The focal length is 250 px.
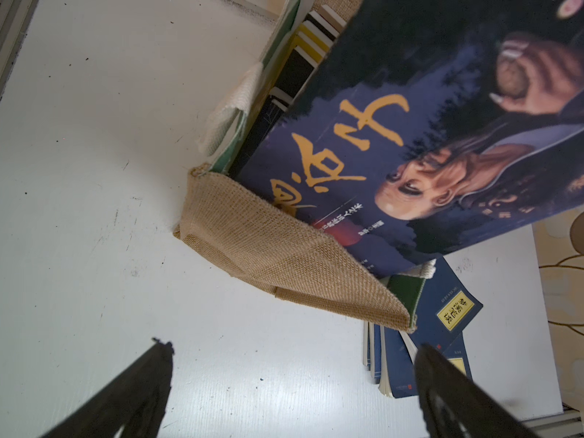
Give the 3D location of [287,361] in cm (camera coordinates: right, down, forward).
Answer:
(-0.6, 19.9, 36.4)

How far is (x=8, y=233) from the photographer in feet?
0.929

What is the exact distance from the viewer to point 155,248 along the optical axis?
0.333 metres

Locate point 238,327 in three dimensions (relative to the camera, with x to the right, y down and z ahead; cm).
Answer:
(-7.6, 14.5, 34.9)

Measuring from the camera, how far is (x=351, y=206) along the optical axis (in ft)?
0.524

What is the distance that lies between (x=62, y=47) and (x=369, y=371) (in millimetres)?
647

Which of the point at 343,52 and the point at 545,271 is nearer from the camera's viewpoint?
the point at 343,52

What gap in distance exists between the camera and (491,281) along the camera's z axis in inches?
21.88

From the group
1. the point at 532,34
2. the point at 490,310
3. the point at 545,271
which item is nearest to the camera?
the point at 532,34

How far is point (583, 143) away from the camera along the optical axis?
4.33 inches

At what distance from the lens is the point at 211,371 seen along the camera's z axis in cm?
32.7

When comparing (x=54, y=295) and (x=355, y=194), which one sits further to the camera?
(x=54, y=295)

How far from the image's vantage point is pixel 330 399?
37.6 cm

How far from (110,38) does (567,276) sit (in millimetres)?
1094

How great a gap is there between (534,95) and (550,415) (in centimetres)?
79.4

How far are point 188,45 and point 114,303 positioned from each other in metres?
0.387

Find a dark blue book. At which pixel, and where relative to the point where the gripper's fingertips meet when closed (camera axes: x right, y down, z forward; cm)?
(437, 152), offset (7.5, -8.3, 3.0)

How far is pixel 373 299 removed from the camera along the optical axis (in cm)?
16.7
